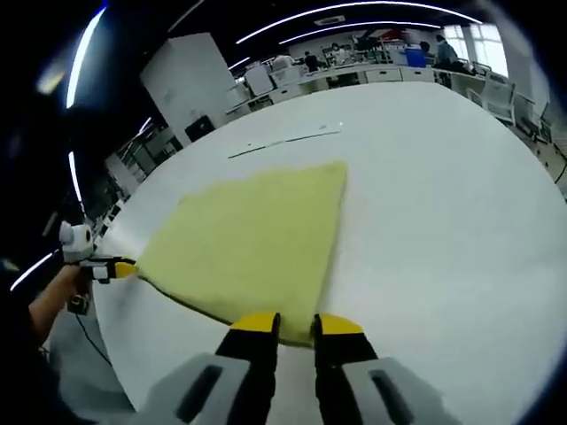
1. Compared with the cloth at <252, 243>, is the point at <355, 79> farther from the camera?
Yep
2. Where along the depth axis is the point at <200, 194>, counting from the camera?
Around 13.7 inches
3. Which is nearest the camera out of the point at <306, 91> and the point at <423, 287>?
The point at <423, 287>
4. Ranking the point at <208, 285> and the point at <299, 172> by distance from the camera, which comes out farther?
The point at <299, 172>
